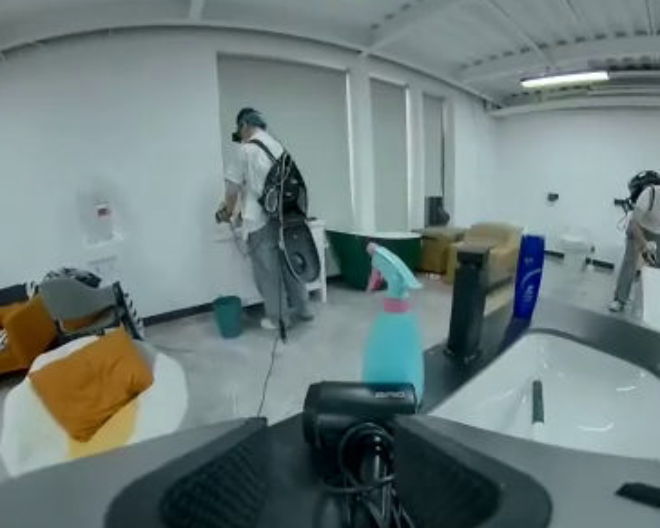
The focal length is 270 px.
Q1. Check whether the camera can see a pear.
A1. No.

